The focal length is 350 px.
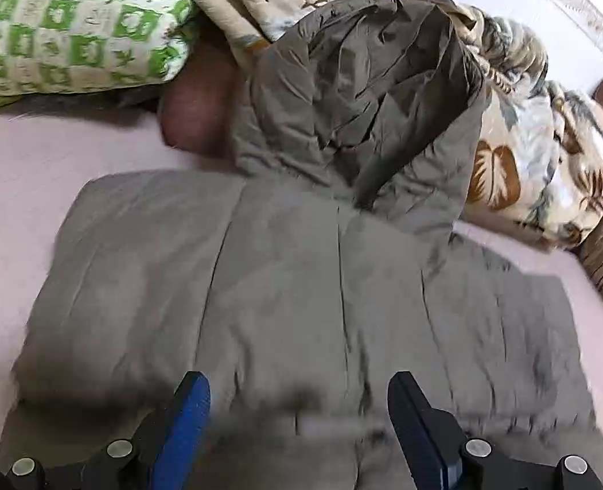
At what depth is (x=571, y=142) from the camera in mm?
558

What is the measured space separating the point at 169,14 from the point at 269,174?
0.202 meters

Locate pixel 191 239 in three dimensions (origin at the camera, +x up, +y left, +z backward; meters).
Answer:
(0.004, 0.063, -0.194)

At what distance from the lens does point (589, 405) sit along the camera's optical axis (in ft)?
0.793

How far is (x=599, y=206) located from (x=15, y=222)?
2.989 feet

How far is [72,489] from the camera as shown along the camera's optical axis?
0.180 feet

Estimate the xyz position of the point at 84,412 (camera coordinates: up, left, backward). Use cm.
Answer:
(-8.1, 11.1, -14.0)

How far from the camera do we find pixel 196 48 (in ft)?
1.267

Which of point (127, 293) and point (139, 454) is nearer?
point (139, 454)

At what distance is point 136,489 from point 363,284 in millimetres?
171

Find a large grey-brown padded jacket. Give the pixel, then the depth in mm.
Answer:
(303,305), 181 mm

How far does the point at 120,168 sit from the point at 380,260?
298 millimetres

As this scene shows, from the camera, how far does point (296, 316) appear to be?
6.91 inches

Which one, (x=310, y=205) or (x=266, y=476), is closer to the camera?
(x=266, y=476)

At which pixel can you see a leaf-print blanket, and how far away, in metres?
[538, 162], 0.465 metres

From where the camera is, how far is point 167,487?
67mm

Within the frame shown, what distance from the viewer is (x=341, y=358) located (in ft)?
0.560

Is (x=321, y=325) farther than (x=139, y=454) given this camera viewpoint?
Yes

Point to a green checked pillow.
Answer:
(39, 35)

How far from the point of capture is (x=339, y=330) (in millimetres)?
180
